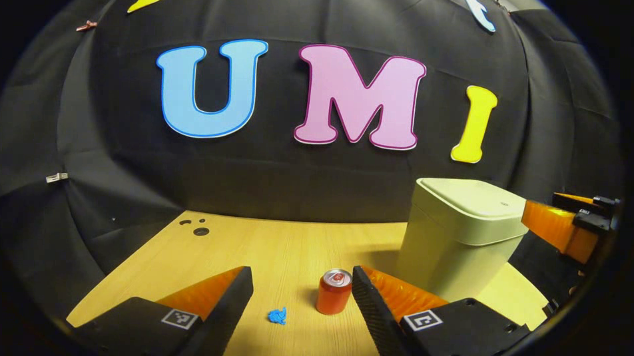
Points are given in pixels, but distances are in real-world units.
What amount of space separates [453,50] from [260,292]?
898 mm

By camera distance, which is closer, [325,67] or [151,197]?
[325,67]

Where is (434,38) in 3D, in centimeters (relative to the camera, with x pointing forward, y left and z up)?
(43.8, -37.0, 47.4)

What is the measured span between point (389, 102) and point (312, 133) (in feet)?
0.791

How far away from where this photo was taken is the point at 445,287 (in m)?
0.245

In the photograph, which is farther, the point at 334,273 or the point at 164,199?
the point at 164,199

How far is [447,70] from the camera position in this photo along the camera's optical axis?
0.462 meters

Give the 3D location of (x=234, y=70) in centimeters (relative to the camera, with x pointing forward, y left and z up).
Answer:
(48.3, 22.1, 33.4)

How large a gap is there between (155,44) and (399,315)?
846 millimetres

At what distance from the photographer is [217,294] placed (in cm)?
9.8

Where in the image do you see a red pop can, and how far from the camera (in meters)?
(334, 291), 0.318 meters

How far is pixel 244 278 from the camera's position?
13.0 cm

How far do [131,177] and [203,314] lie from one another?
774 millimetres

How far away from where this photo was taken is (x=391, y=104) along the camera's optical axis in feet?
1.749

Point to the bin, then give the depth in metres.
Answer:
[460, 236], 0.223 metres

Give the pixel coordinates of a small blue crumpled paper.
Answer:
[277,315]

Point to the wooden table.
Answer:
(267, 249)

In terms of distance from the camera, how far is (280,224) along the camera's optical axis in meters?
0.708

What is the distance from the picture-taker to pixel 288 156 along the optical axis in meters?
0.601

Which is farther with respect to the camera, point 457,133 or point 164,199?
point 164,199

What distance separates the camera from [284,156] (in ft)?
1.965
